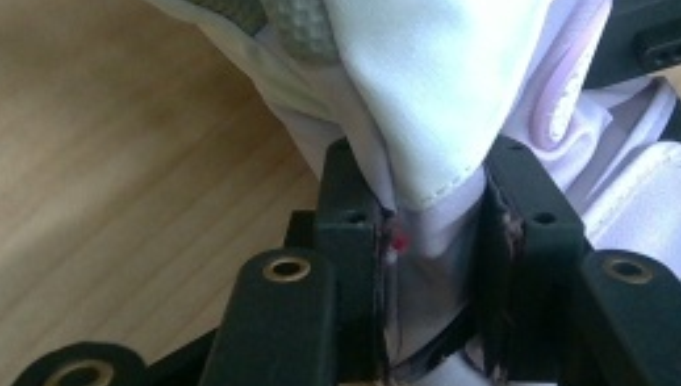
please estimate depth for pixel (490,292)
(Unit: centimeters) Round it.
8
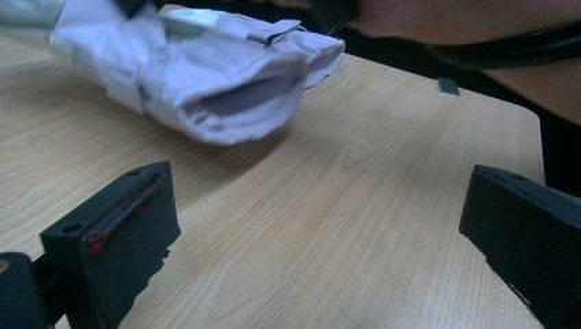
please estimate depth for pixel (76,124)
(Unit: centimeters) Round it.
22
